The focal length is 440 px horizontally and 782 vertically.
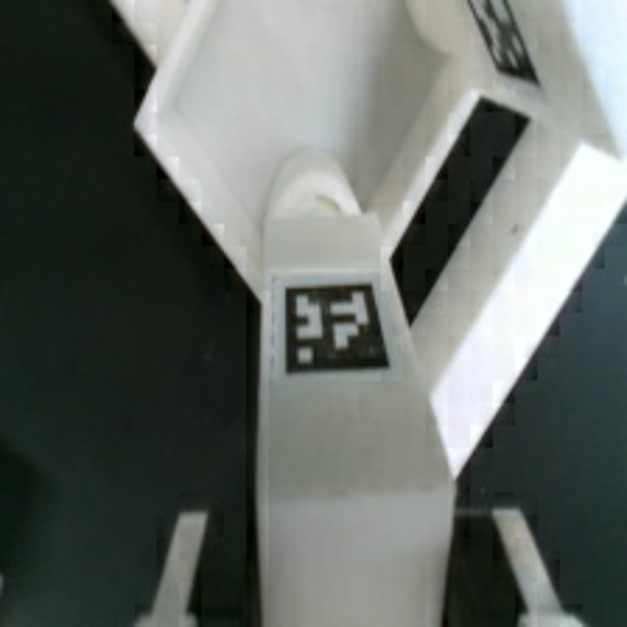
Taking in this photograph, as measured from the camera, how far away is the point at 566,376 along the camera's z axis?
0.609ft

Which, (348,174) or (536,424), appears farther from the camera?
(536,424)

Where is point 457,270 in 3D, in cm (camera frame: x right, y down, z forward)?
(5.2, -0.8, 16.5)

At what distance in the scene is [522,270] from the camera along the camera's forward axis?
0.473 feet

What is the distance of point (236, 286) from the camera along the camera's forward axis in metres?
0.166

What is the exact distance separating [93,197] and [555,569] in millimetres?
214

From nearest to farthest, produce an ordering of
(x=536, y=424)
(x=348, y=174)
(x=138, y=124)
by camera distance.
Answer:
(x=138, y=124) < (x=348, y=174) < (x=536, y=424)

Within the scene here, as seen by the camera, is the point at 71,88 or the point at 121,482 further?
the point at 121,482

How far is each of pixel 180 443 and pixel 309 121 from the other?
0.286ft

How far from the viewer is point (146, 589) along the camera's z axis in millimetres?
188

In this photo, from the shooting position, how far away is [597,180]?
0.139 m

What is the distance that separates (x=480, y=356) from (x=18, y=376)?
167 mm

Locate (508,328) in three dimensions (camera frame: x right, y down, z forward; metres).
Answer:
(0.063, 0.004, 0.147)

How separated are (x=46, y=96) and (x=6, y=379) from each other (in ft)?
0.206

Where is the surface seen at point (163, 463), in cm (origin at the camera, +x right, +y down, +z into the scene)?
(-6.2, 3.5, 17.7)

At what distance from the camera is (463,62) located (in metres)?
0.143

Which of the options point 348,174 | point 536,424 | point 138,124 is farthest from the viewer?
point 536,424

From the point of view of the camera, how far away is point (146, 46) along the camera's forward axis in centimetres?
13.4

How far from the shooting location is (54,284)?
160mm

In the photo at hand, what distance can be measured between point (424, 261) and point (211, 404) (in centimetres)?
8.9

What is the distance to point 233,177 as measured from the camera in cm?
15.7

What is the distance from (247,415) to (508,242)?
10.2 cm

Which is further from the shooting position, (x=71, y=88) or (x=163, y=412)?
(x=163, y=412)
